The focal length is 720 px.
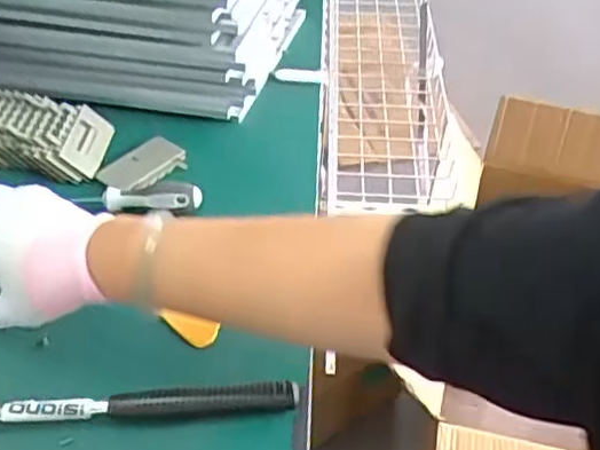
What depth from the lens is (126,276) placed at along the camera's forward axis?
490mm

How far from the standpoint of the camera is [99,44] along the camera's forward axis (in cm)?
73.2

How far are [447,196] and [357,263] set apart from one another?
2.149ft

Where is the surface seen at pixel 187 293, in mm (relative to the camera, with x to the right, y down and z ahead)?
(-77, 47, 492)

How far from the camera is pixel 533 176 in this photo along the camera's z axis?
4.804 feet

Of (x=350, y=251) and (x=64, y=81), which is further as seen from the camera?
(x=64, y=81)

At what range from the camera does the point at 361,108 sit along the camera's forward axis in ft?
3.980

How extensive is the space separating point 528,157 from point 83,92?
928mm

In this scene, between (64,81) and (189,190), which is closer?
(189,190)

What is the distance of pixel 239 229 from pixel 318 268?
0.063 metres

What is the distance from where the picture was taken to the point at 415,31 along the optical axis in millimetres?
1400

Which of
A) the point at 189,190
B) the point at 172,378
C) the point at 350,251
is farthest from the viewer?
the point at 189,190

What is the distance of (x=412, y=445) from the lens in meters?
1.220

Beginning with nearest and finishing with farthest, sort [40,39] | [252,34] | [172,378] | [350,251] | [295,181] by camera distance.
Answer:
[350,251] → [172,378] → [40,39] → [252,34] → [295,181]

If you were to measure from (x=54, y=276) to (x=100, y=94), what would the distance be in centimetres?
34.8

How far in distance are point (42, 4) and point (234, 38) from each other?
0.185m

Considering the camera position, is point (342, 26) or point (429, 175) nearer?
point (429, 175)

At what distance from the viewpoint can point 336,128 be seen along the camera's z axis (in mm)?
1122

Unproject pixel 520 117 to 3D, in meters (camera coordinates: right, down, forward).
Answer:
(0.408, -0.199, 1.343)

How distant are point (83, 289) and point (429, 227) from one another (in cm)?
23.8

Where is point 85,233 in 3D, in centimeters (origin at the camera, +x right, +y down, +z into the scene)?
(-15.3, 0.6, 51.3)

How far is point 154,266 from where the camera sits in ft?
1.605

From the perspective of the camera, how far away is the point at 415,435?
1215 millimetres
